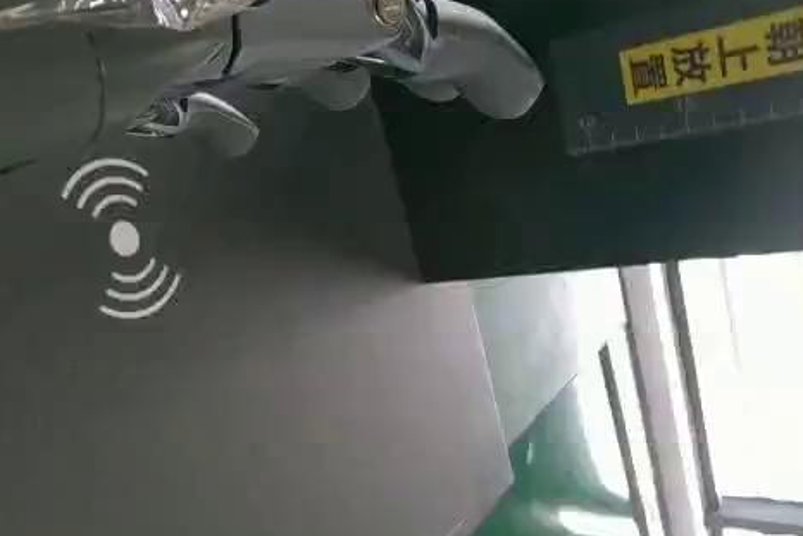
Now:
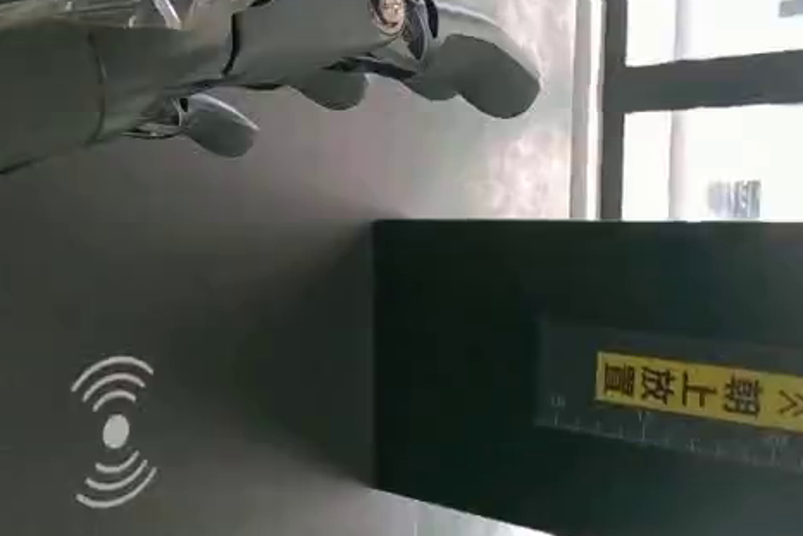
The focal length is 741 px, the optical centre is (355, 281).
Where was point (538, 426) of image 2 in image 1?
[573, 156]
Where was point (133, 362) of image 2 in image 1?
[129, 166]
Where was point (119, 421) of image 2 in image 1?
[126, 229]
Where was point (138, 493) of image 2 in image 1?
[165, 303]
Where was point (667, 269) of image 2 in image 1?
out of view
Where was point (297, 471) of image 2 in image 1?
[334, 270]
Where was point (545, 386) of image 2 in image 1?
[570, 110]
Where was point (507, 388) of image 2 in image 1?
[531, 127]
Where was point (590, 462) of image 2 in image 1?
[635, 175]
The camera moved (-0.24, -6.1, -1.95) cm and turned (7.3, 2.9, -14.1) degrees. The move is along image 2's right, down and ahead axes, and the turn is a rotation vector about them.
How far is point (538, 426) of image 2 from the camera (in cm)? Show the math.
Match in image 1: (573, 156)
Lens distortion: small
Corrected for the turn = (573, 156) rotated by (-7.3, -2.9, 14.1) degrees = (543, 302)
Shift in y = 302 - 426 = -124 px
Pixels from centre = 302 - 281 = 21 px
Depth = (focal length × move down - pixels from centre × move ahead) / shift = (741 × (-6.1) - 21 × (-1.95)) / (-124) = (-4520.1 - (-40.95)) / (-124) = -4479.15 / (-124) = 36.1 cm
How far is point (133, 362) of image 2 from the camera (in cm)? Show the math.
Match in image 1: (129, 166)
Lens distortion: small
Corrected for the turn = (129, 166) rotated by (-7.3, -2.9, 14.1) degrees = (115, 203)
Shift in y = 203 - 362 = -159 px
Pixels from centre = 203 - 281 = -78 px
Depth = (focal length × move down - pixels from centre × move ahead) / shift = (741 × (-6.1) - (-78) × (-1.95)) / (-159) = (-4520.1 - 152.1) / (-159) = -4672.2 / (-159) = 29.4 cm
